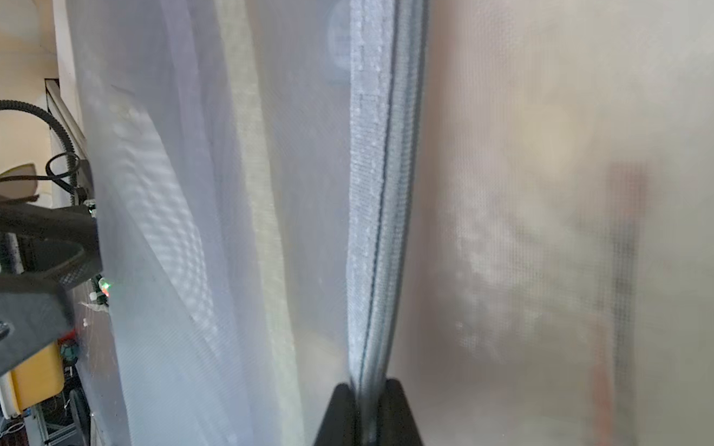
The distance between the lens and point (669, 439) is 86 millimetres.
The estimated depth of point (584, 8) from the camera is 71 millimetres.
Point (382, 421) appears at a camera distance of 83 millimetres.
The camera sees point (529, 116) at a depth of 82 millimetres.
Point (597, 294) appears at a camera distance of 87 millimetres.
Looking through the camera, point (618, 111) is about 74 millimetres away.
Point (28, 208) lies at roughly 163 millimetres from the camera.
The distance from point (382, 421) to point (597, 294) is 57 millimetres.
